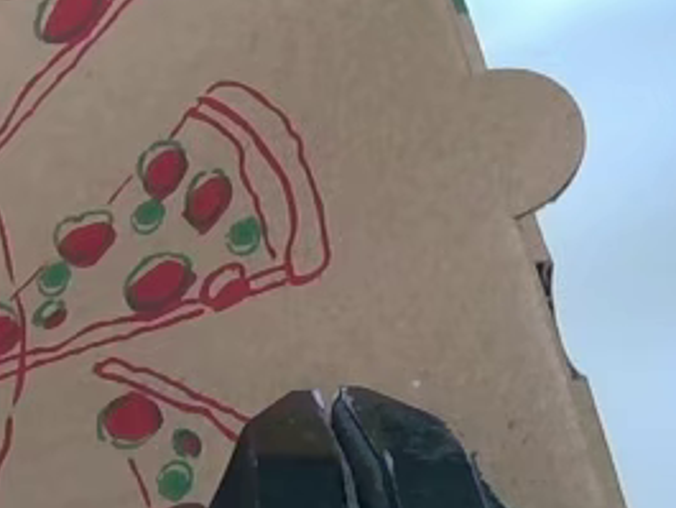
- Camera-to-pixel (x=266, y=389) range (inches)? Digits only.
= 4.2
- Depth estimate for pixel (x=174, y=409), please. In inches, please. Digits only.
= 4.3
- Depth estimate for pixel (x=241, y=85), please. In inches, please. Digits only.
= 5.0
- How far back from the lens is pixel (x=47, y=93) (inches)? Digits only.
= 5.4
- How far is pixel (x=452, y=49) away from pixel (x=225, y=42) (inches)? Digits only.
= 1.2
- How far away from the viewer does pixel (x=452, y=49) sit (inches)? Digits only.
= 4.8
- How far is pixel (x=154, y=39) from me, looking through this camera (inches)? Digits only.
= 5.3
